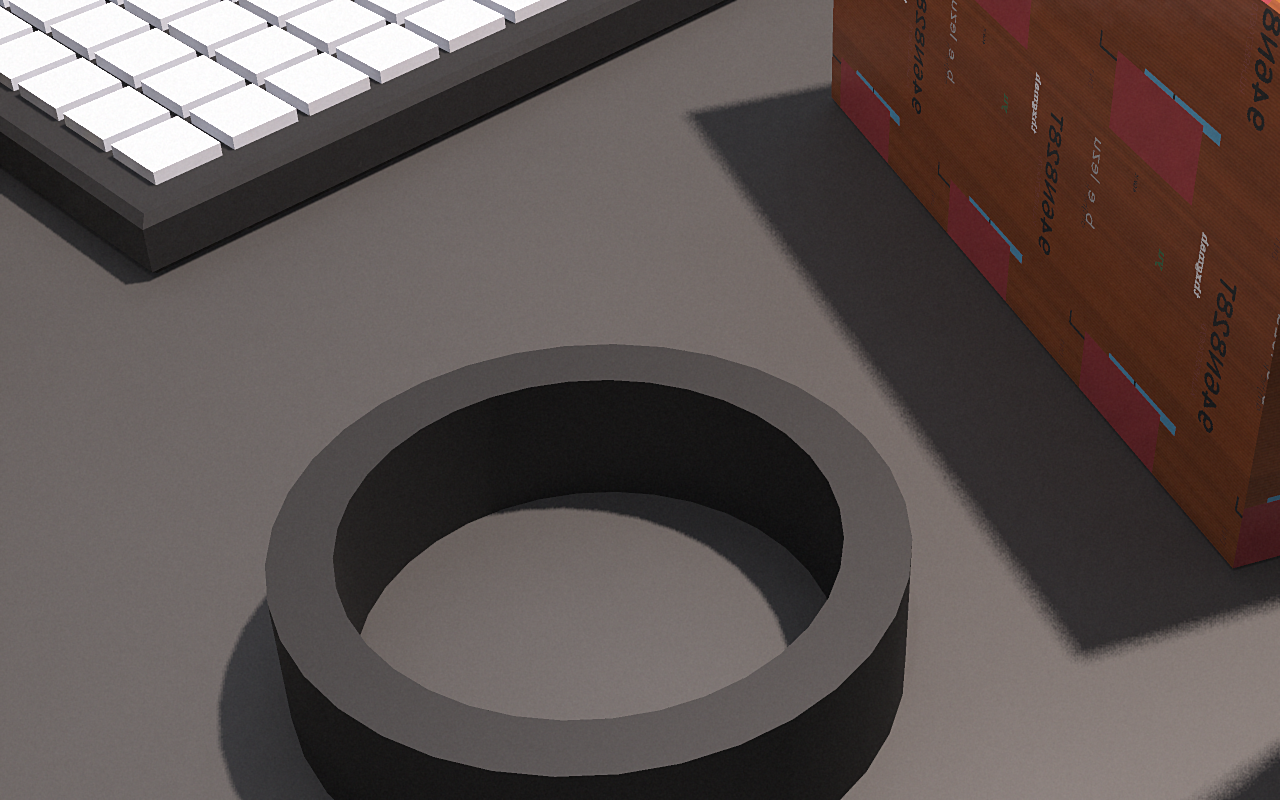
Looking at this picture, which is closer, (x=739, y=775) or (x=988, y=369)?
(x=739, y=775)

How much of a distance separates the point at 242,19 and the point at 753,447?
7.58 inches

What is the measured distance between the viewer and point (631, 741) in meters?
0.27

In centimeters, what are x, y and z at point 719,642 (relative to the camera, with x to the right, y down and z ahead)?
(1.2, 3.8, 31.6)

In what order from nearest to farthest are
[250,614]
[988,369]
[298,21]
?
[250,614], [988,369], [298,21]

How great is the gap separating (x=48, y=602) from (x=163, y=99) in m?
0.14

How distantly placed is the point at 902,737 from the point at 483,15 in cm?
21.8

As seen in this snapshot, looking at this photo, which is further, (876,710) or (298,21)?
(298,21)

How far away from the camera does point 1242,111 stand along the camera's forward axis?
0.955 ft

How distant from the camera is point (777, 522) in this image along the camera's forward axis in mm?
332

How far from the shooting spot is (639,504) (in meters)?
0.34

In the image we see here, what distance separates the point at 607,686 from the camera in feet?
1.02

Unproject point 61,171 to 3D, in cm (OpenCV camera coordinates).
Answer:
(-11.9, -4.7, 41.5)

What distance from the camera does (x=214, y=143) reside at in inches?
16.23

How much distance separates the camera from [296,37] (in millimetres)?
448

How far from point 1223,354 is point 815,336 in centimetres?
8.9

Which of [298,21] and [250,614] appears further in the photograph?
[298,21]

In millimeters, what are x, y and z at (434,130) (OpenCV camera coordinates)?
(-45, -59, 439)

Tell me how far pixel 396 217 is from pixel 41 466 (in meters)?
0.10

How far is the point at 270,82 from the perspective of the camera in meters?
0.43

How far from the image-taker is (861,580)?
0.955ft

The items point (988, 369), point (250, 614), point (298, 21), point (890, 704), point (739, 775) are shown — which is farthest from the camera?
point (298, 21)

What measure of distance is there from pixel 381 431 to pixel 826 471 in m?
0.07
